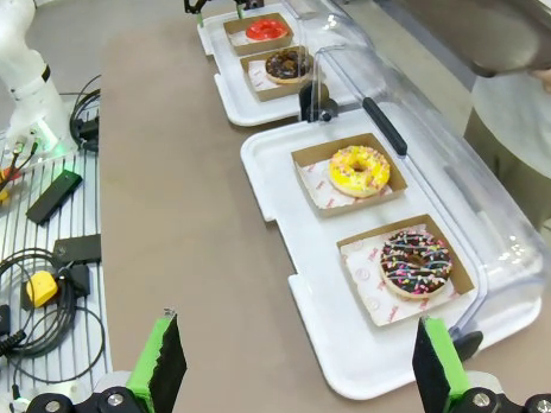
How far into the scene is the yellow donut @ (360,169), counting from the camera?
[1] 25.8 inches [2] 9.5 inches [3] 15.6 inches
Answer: [1] 25.8 inches
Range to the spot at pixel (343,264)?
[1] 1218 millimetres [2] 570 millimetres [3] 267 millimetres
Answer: [2] 570 millimetres
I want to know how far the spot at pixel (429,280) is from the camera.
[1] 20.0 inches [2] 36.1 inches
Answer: [1] 20.0 inches
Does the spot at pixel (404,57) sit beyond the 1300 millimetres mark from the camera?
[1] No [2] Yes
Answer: [2] Yes
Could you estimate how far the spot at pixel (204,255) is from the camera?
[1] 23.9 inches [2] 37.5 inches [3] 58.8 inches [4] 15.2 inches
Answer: [1] 23.9 inches
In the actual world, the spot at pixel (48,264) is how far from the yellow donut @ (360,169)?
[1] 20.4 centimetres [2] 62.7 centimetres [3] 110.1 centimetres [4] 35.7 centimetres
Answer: [2] 62.7 centimetres
